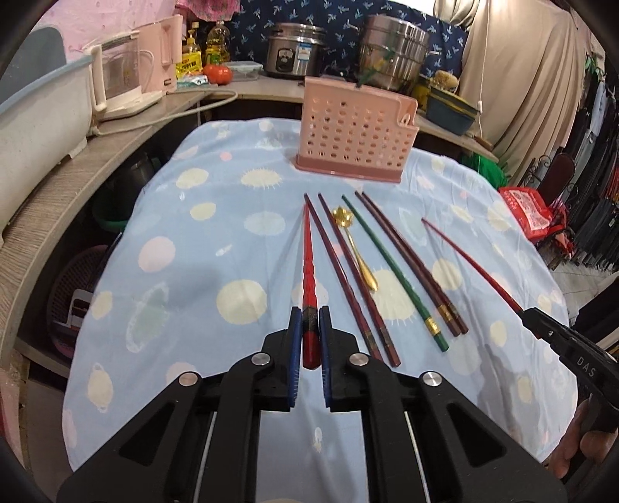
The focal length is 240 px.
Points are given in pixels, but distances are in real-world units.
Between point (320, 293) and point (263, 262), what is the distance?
6.5cm

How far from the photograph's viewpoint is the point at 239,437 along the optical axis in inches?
1.60

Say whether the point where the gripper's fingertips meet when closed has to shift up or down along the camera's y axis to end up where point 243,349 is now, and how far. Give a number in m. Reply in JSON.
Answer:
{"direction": "down", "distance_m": 0.046}

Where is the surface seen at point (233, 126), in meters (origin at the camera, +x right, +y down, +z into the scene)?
(-0.151, -0.247, 0.408)

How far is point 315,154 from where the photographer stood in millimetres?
348

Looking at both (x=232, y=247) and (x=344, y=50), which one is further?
(x=344, y=50)

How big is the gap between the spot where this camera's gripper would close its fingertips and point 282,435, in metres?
0.10

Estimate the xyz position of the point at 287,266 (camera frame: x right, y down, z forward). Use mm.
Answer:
(-22, 15, 239)

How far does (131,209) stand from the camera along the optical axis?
19.09 inches

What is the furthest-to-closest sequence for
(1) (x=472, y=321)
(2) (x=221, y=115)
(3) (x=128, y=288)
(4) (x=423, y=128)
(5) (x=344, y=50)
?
(5) (x=344, y=50) > (2) (x=221, y=115) > (4) (x=423, y=128) > (1) (x=472, y=321) > (3) (x=128, y=288)

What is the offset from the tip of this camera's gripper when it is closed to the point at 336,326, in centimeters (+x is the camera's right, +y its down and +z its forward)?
(2.4, 3.2, 7.3)

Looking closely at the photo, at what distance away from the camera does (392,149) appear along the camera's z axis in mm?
340

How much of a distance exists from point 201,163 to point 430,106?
0.83 m

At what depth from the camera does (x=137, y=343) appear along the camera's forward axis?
6.13 inches

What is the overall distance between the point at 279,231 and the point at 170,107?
0.42 m

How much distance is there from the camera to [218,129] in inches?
16.03

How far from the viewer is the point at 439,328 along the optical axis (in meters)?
0.21

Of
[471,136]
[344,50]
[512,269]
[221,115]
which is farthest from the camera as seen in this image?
[344,50]

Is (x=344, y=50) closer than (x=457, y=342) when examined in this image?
No

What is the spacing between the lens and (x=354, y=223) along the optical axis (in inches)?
11.72

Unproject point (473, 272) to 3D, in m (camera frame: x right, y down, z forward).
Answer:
(0.225, 0.029, 0.270)

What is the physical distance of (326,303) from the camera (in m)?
0.22

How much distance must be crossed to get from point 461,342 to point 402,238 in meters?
0.15

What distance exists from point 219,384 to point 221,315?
13.6cm

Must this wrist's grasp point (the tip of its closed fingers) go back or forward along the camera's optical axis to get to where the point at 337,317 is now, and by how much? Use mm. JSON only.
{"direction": "forward", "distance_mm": 79}

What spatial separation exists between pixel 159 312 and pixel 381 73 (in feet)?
3.17

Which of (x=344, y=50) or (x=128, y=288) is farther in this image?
(x=344, y=50)
